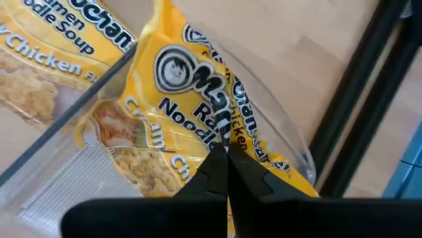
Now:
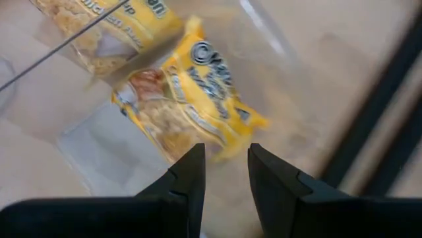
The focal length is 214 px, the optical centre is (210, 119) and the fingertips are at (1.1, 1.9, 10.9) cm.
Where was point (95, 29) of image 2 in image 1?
[47, 85]
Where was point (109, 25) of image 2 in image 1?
[64, 75]
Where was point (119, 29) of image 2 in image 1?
[78, 78]
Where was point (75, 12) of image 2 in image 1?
[11, 69]
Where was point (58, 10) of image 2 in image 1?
out of view
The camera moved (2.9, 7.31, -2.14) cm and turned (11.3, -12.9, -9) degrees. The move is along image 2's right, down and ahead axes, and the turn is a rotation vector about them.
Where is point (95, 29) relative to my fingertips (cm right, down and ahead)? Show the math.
Same point in image 1: (47, 85)
Lens distortion: small
Corrected for the turn = (47, 85) rotated by (-11.3, 12.9, 9) degrees = (118, 111)
Shift in y = 111 - 29 = 82 px
Pixels from centre = 111 - 119 = -8 px
Depth = (focal length * move down - pixels from centre * move ahead) / shift = (214 * 7.31 - (-8) * (-2.14)) / 82 = (1564.34 - 17.12) / 82 = 1547.22 / 82 = 18.9 cm
Right of the camera = (x - centre x) * depth / focal length = (95 - 210) * 18.9 / 214 = -10.2 cm
Down from the camera = (y - centre y) * depth / focal length = (29 - 119) * 18.9 / 214 = -7.9 cm
Offset = (right, down, depth) - fingertips = (-10.2, -7.9, 18.9) - (1.1, 1.9, 10.9) = (-11.3, -9.8, 8.0) cm
If I closed now, would that point be between the fingertips? no
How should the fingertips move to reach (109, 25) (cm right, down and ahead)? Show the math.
Same point in image 1: (64, 75)
Lens distortion: small
Corrected for the turn = (64, 75) rotated by (-11.3, 12.9, 9) degrees = (133, 104)
Shift in y = 104 - 25 = 79 px
Pixels from centre = 104 - 119 = -15 px
Depth = (focal length * move down - pixels from centre * move ahead) / shift = (214 * 7.31 - (-15) * (-2.14)) / 79 = (1564.34 - 32.1) / 79 = 1532.24 / 79 = 19.4 cm
Right of the camera ≈ -9.3 cm
Down from the camera ≈ -8.6 cm
Offset = (right, down, depth) - fingertips = (-9.3, -8.6, 19.4) - (1.1, 1.9, 10.9) = (-10.4, -10.5, 8.5) cm
If I closed now, would that point be between the fingertips? no
